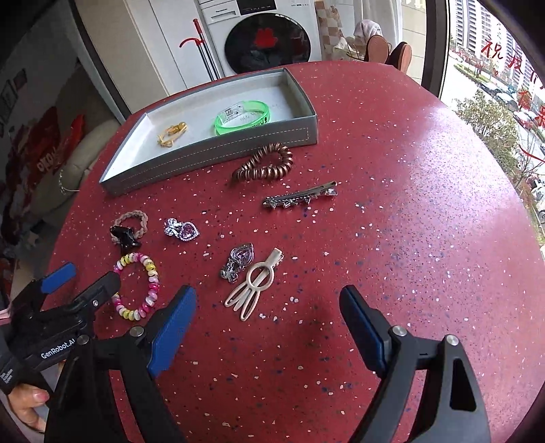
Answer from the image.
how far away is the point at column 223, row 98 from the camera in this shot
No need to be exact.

~0.33 metres

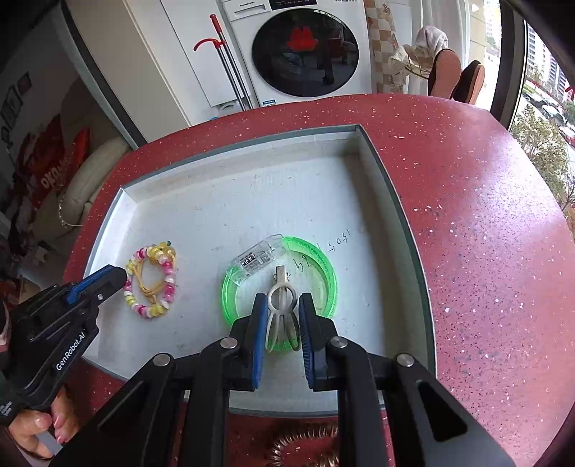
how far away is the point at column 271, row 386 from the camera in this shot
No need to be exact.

~0.12 metres

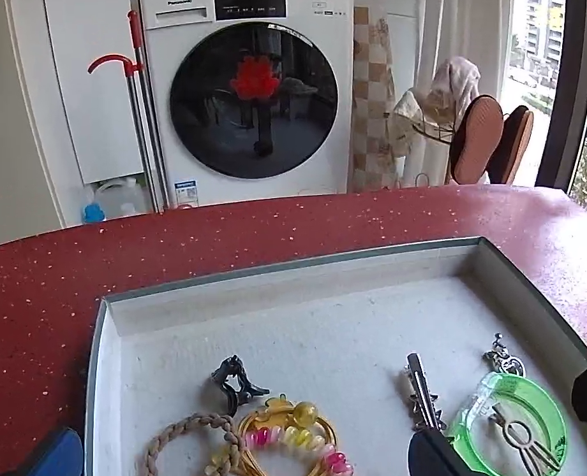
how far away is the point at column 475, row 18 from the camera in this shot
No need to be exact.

~0.96 metres

